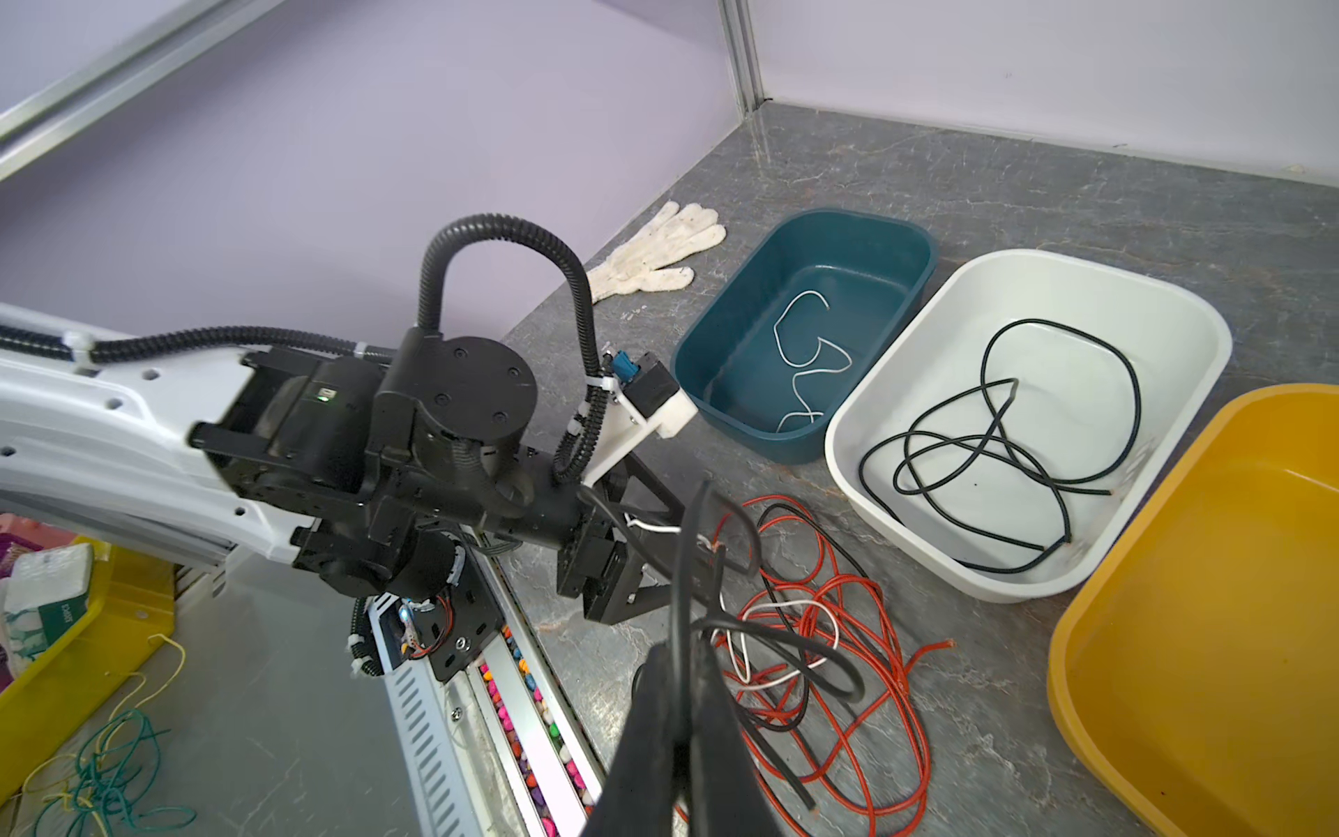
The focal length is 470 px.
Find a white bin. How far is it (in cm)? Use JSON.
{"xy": [1067, 420], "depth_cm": 35.0}
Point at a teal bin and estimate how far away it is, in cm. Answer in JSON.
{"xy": [858, 257], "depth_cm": 48.5}
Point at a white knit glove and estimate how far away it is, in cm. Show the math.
Pixel: (685, 231)
Opposite edges: (620, 294), (714, 210)
Size in pixels = sqrt((714 - 620)**2 + (294 - 210)**2) = 126 px
True size ~ 17.2 cm
Depth = focal length * true size / size in pixels = 470 * 17.2 / 126 = 64.2 cm
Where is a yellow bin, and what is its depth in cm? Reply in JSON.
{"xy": [1192, 681], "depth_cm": 25.7}
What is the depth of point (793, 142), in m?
0.684
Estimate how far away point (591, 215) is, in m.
0.746
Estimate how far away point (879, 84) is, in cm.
64.7
